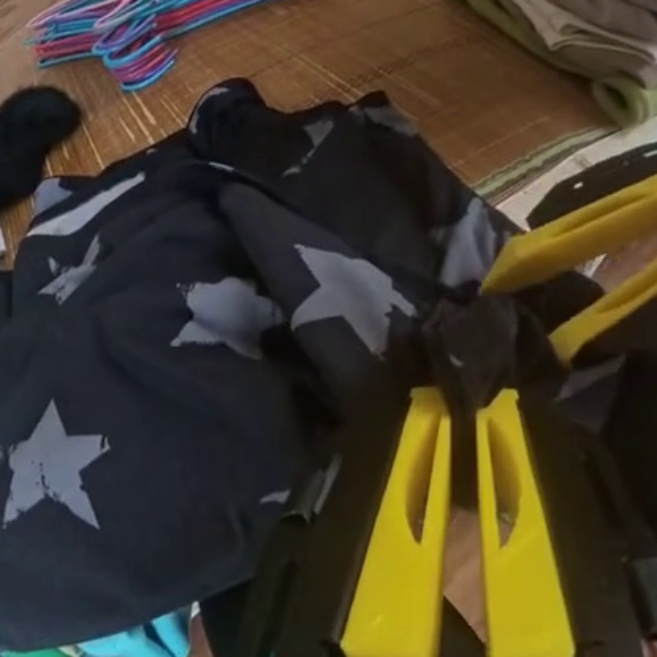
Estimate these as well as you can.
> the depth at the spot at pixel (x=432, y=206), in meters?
0.314 m.
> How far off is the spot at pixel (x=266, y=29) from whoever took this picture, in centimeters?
50.7 cm.
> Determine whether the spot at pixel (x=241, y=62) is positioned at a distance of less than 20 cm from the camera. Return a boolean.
False
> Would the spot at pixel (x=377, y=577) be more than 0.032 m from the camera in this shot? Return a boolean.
True
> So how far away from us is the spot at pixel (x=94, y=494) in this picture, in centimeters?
24.5 cm.
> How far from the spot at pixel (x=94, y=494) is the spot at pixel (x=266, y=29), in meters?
0.527 m.
